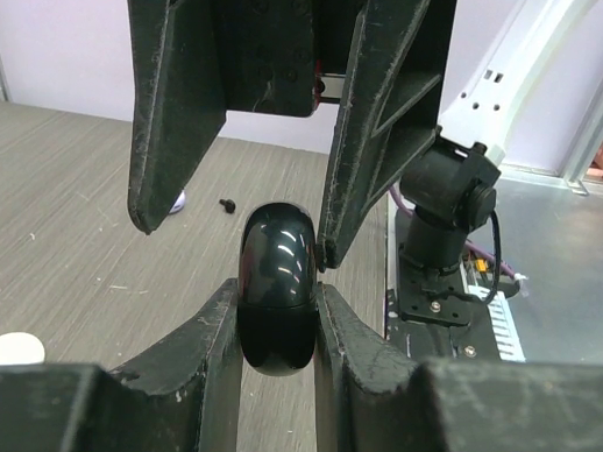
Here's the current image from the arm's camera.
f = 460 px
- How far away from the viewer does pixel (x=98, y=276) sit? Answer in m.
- around 0.455 metres
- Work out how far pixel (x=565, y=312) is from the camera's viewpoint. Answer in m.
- around 0.488 metres
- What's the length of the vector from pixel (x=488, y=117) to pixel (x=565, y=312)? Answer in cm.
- around 23.0 centimetres
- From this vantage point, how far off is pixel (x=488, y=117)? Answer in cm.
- around 42.1 centimetres
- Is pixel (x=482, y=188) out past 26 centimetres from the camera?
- yes
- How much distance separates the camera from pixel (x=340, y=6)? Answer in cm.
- around 16.5 centimetres
